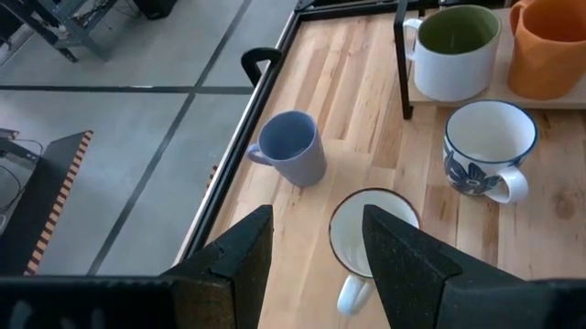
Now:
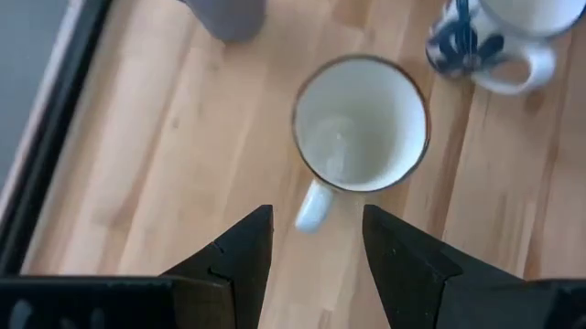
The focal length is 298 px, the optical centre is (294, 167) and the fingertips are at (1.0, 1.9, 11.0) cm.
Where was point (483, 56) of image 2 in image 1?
[479, 180]
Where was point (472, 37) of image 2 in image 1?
[462, 168]
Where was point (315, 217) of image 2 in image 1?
[349, 299]
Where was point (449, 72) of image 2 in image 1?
[466, 192]
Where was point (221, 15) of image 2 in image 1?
[296, 171]
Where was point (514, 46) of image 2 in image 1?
[492, 171]
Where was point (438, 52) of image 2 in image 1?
[451, 179]
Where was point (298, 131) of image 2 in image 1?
[332, 238]
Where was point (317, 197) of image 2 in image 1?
[350, 285]
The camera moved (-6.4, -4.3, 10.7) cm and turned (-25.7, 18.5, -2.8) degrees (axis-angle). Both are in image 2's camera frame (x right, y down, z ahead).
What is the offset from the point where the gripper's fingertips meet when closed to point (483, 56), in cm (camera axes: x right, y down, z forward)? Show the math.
In image 1: (479, 180)
Lens distortion: small
With the camera's turn undone = (479, 180) rotated by (25.7, -18.5, 2.8) degrees = (374, 53)
Parallax in x = 374 − 483 = -109 px
Pixels from centre = 374 − 294 = 80 px
Depth = (focal length × move right − pixels from centre × move ahead) / parallax = (298 × (-6.4) − 80 × 10.7) / (-109) = (-1907.2 − 856) / (-109) = -2763.2 / (-109) = 25.4 cm
Right of the camera ≈ 16.4 cm
Down from the camera ≈ -9.6 cm
From the fingertips = (right, down, depth) − fingertips = (16.4, -9.6, 25.4) − (1.0, 1.9, 11.0) = (15.4, -11.5, 14.4) cm
Would closing now pinch that exact spot? no
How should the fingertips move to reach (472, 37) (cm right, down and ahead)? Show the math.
In image 1: (462, 168)
Lens distortion: small
With the camera's turn undone = (462, 168) rotated by (25.7, -18.5, 2.8) degrees = (363, 39)
Parallax in x = 363 − 472 = -109 px
Pixels from centre = 363 − 294 = 69 px
Depth = (focal length × move right − pixels from centre × move ahead) / parallax = (298 × (-6.4) − 69 × 10.7) / (-109) = (-1907.2 − 738.3) / (-109) = -2645.5 / (-109) = 24.3 cm
Right of the camera ≈ 14.7 cm
Down from the camera ≈ -10.7 cm
From the fingertips = (right, down, depth) − fingertips = (14.7, -10.7, 24.3) − (1.0, 1.9, 11.0) = (13.7, -12.6, 13.3) cm
Would closing now pinch that exact spot? no
